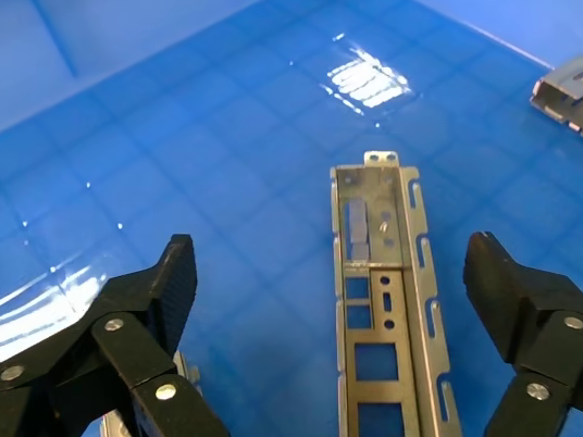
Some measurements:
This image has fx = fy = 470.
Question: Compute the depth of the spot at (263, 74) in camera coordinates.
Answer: 10.5 inches.

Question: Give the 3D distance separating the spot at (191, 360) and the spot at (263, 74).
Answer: 6.3 inches.

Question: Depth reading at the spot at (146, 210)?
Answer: 8.7 inches.

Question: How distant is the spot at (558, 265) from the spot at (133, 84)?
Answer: 9.2 inches.

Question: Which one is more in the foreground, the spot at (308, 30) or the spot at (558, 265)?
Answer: The spot at (558, 265).

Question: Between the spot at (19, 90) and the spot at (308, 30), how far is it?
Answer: 6.4 inches.

